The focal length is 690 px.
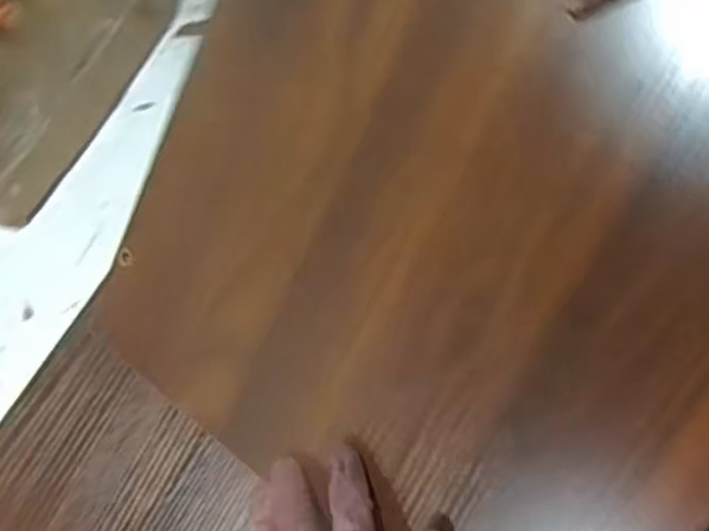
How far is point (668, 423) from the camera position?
0.30 meters

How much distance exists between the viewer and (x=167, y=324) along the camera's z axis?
0.46 metres

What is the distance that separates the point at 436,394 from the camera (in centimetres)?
36.6

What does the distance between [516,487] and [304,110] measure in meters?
0.23

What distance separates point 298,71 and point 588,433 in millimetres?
246

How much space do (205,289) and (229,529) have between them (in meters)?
0.14

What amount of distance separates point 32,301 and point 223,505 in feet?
0.81

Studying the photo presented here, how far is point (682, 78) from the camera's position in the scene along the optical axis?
289 millimetres

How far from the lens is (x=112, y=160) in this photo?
638 millimetres

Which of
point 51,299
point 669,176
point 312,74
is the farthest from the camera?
point 51,299

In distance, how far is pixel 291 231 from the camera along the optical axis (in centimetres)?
40.8

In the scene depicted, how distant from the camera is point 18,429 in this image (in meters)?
0.50

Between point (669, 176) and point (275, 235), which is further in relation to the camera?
point (275, 235)

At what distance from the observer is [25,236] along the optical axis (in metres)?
0.62

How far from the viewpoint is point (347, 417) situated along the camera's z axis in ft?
1.30

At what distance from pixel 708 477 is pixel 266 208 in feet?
0.90

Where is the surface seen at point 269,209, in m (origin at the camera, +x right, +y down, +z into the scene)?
(-0.043, -0.031, 0.413)

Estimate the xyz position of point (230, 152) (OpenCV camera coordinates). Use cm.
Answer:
(-6.6, -6.4, 42.4)

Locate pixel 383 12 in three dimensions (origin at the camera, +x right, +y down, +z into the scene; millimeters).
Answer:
(19, -131, 372)

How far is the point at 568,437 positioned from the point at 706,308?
0.09 m

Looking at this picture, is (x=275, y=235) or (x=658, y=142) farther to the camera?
(x=275, y=235)

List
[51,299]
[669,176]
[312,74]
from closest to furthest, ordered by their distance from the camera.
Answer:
[669,176] < [312,74] < [51,299]
